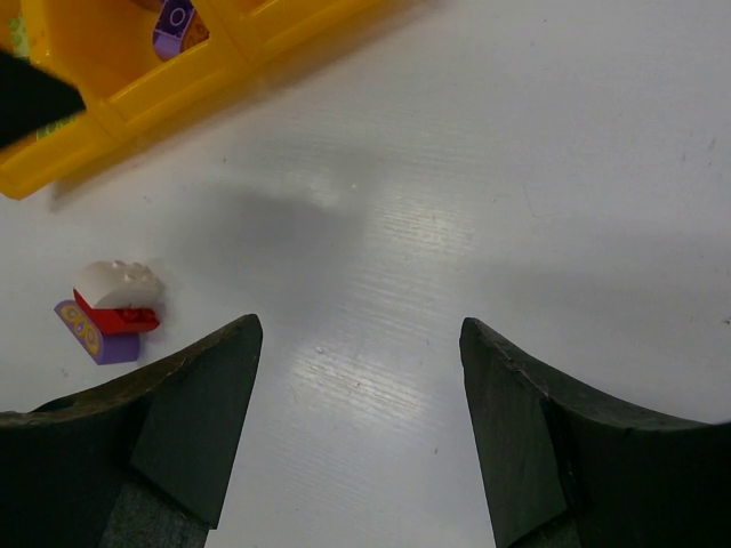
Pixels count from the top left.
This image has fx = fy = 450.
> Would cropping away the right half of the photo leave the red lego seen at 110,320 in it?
yes
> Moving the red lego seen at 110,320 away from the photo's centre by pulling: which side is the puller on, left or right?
left
